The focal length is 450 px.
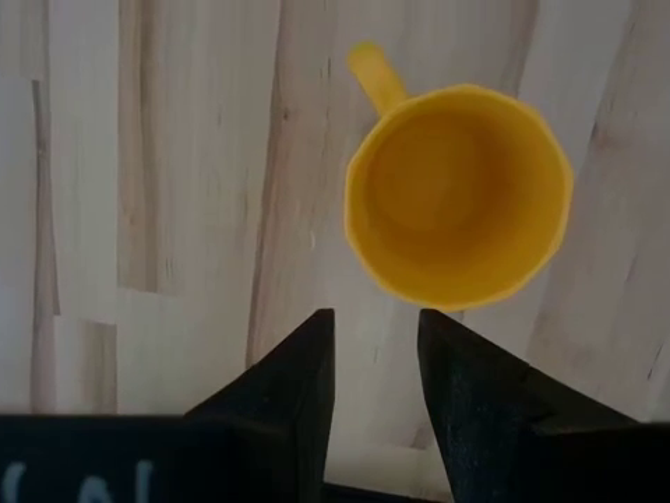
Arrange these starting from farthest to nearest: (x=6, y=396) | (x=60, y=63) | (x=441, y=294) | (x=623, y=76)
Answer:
(x=6, y=396) → (x=60, y=63) → (x=623, y=76) → (x=441, y=294)

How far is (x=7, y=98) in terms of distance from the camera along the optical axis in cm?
27.8

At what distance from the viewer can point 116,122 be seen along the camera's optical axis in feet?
0.91

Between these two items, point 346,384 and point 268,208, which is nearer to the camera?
point 268,208

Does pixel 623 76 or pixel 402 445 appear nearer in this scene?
pixel 623 76

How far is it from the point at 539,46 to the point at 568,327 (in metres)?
0.17

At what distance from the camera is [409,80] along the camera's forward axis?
25.6cm

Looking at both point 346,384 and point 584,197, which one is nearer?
point 584,197

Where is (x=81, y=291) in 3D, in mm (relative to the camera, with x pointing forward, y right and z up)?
(310, -173, -27)

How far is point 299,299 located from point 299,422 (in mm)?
237

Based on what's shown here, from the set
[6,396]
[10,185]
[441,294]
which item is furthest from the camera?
[6,396]

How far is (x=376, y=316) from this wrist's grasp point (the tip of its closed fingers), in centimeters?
18.9

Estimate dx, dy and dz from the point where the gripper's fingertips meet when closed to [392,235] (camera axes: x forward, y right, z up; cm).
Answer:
(13.8, 2.0, 2.9)

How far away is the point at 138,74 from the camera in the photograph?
26.8cm

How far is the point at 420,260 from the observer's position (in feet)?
0.74

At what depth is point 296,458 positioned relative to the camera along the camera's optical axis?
61mm

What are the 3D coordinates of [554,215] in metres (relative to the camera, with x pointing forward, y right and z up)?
(0.178, 0.088, 0.014)

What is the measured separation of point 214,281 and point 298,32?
0.16 metres

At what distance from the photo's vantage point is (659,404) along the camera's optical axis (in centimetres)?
29.7

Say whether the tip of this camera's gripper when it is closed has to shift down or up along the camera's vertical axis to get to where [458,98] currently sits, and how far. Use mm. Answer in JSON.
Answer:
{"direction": "up", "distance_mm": 78}

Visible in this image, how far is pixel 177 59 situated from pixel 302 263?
141mm

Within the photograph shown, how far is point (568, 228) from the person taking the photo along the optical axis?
0.887 feet

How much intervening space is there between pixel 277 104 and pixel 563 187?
166mm

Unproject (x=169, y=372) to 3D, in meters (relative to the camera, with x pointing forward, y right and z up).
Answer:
(0.321, -0.117, -0.086)

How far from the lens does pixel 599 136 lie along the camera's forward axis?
25.5cm

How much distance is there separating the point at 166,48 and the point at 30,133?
0.10m

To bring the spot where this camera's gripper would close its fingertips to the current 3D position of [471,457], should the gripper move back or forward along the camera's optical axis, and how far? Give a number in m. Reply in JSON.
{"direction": "back", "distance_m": 0.034}
